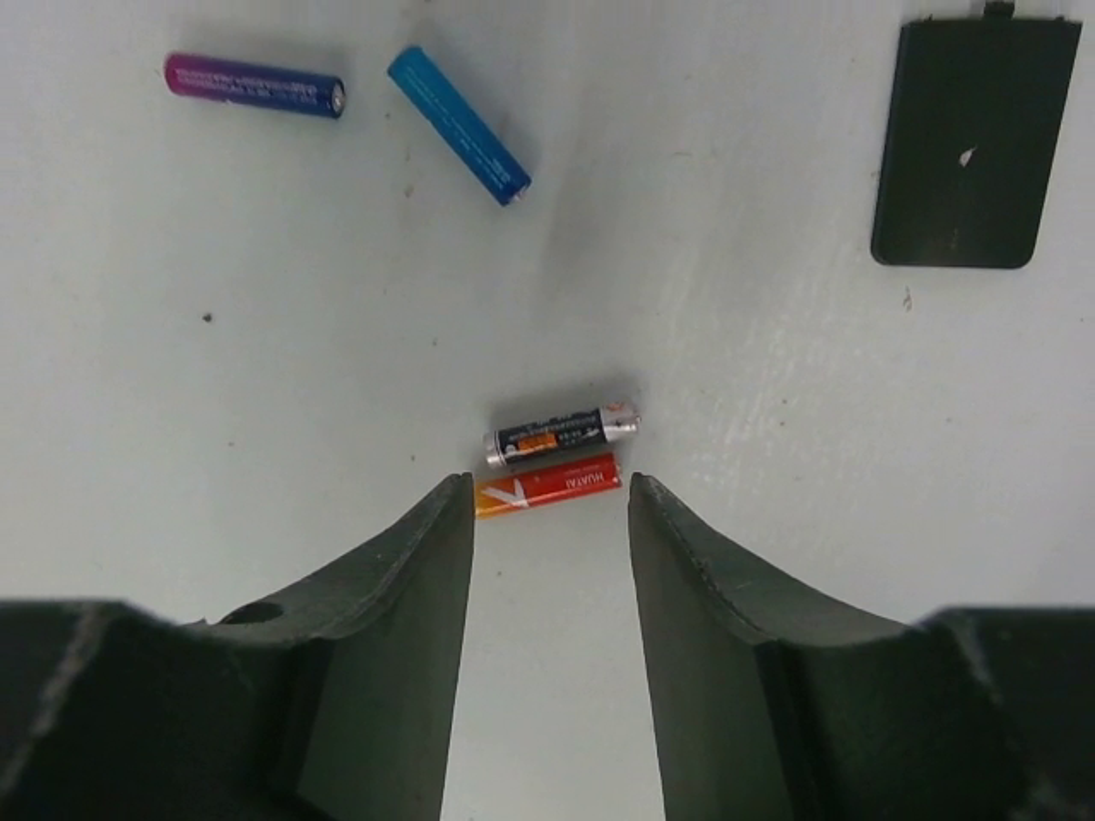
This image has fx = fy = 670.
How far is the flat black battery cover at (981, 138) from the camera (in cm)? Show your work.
True size ≈ 3.9 cm
Endpoints: (887, 126), (1055, 149)
Size in pixels = √((1055 - 887)² + (149 - 126)²) = 170 px
Depth = focal length × true size / size in pixels = 670 × 3.9 / 170 = 15.4 cm
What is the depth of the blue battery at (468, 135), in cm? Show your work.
True size ≈ 4.3 cm
Endpoints: (399, 55), (519, 194)
Size in pixels = √((519 - 399)² + (194 - 55)²) = 184 px
Depth = focal length × true size / size in pixels = 670 × 4.3 / 184 = 15.7 cm
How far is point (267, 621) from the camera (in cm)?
7.2
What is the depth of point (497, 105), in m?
0.168
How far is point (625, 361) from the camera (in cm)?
18.3
